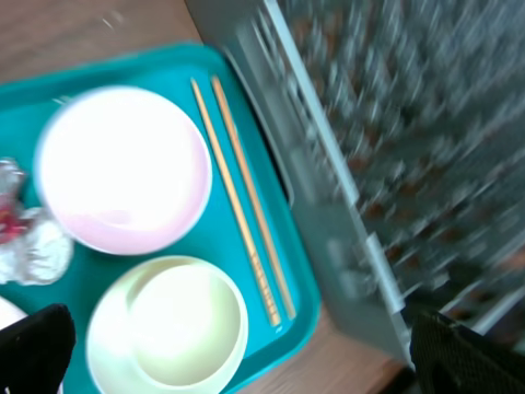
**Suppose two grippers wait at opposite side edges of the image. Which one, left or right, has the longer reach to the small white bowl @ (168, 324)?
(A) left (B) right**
B

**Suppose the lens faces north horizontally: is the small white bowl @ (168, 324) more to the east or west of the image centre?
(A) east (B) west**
B

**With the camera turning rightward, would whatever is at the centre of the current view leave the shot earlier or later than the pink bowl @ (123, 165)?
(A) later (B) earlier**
A

